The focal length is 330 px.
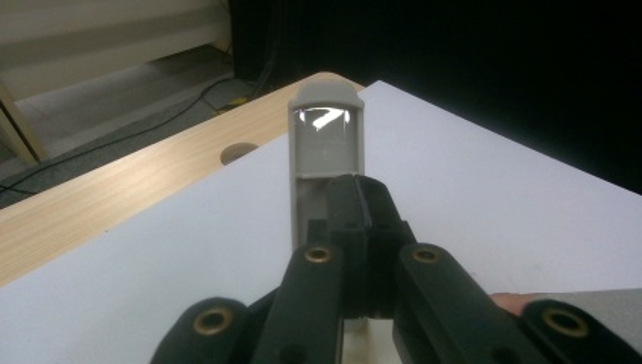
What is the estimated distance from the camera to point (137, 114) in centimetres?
147.8

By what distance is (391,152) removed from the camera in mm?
372

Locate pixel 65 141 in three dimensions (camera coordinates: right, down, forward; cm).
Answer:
(-102.5, -16.3, 130.8)

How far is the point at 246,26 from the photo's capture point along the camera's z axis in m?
1.40

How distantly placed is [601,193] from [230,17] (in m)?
1.46

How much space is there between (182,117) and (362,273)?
1.59 meters

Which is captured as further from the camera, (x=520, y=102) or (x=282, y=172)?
(x=520, y=102)

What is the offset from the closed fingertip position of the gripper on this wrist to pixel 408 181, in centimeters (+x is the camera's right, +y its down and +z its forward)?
(8.0, -0.9, 22.7)

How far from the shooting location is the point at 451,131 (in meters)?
0.42

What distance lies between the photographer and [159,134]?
1399 millimetres

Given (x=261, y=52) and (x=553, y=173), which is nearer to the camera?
(x=553, y=173)

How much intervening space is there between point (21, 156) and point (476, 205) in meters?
1.49

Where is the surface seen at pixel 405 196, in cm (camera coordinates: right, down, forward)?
(8.3, 1.4, 32.4)

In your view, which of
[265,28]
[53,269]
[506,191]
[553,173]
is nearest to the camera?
[53,269]

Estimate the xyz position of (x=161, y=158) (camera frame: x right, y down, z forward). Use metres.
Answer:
(-0.175, -0.026, 0.359)

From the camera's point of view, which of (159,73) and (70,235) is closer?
(70,235)

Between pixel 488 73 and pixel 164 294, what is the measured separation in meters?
0.72

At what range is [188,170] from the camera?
35.1 cm

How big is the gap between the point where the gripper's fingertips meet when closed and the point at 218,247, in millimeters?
181

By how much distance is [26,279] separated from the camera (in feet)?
0.75

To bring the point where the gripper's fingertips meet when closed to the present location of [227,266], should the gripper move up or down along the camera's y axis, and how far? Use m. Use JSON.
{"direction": "down", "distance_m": 0.057}

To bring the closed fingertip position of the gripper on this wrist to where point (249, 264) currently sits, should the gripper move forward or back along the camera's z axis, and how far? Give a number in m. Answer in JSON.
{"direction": "forward", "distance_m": 0.141}

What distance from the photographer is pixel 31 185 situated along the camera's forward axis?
1.14 metres

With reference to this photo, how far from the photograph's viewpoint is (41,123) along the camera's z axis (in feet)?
4.48

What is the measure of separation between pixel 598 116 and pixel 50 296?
819 mm

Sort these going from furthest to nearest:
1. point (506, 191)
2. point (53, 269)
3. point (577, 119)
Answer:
point (577, 119) > point (506, 191) > point (53, 269)

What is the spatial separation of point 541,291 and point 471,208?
0.299ft
